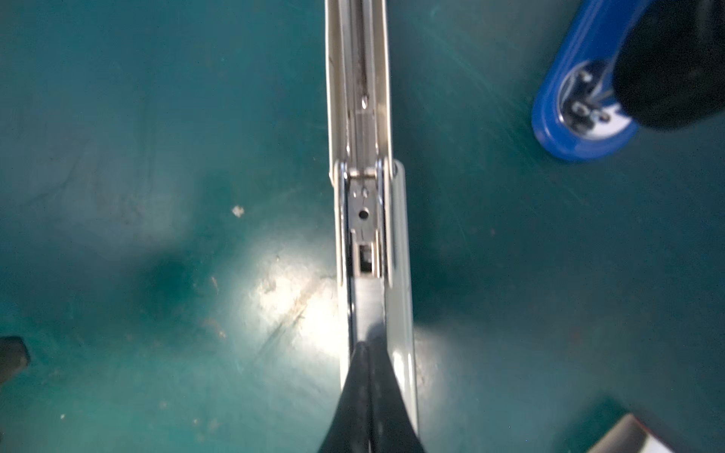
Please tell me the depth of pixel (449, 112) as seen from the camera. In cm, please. 11.4 centimetres
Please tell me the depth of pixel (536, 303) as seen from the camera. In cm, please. 11.2 centimetres
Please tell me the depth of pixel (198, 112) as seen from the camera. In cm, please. 13.1 centimetres
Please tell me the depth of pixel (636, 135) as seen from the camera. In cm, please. 10.3 centimetres
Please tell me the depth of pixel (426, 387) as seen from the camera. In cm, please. 12.1 centimetres
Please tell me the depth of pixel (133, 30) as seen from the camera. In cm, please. 13.5 centimetres
